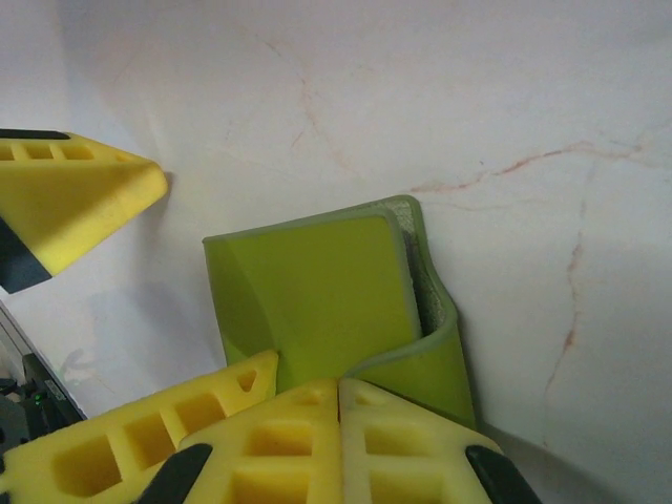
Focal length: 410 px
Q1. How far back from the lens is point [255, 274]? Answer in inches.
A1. 4.7 inches.

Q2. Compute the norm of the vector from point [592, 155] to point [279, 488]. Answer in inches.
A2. 2.9 inches.

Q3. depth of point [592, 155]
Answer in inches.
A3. 2.8 inches.

